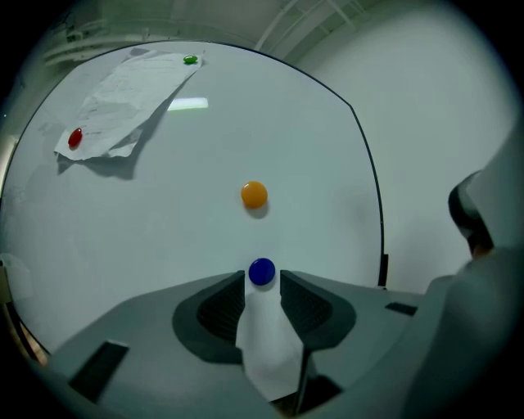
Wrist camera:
<question>Of the blue magnet located at (262, 272) and the whiteboard, which lies nearer to the camera? Format: JSON</question>
<answer>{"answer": "blue magnet"}</answer>
<question>How far is the blue magnet located at (262, 272) from the whiteboard located at (310, 139), in centimeters? Format: JSON</question>
<answer>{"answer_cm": 22.0}</answer>
<question>For my lab report, what is the width of the orange magnet located at (255, 193), in centimeters? Format: JSON</question>
<answer>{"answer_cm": 2.8}</answer>
